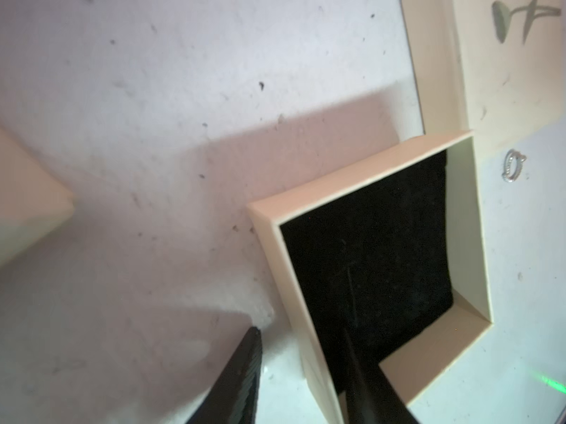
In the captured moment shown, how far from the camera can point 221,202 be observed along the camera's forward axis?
0.089 metres

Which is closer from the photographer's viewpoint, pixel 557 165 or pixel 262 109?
pixel 262 109

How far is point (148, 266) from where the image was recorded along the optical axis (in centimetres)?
8.4

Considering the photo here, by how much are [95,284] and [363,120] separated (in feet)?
0.380

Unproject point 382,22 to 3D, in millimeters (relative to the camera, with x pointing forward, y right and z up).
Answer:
(103, 45, 80)

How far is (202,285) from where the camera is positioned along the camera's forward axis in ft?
0.299

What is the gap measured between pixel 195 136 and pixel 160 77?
0.74 inches

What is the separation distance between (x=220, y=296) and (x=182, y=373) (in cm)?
2.9

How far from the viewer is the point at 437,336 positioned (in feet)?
0.367

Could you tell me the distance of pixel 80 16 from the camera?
0.070 m

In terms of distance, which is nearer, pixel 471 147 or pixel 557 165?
pixel 471 147

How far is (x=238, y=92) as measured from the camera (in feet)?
0.281

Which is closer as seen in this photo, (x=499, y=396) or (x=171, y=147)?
(x=171, y=147)

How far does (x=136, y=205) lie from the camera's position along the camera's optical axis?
0.263 feet

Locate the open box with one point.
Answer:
(469,235)

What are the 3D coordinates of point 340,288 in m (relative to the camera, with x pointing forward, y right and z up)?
(0.095, 0.024, -0.029)

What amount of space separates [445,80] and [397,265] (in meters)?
0.081

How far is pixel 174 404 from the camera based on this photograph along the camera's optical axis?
9.3 cm
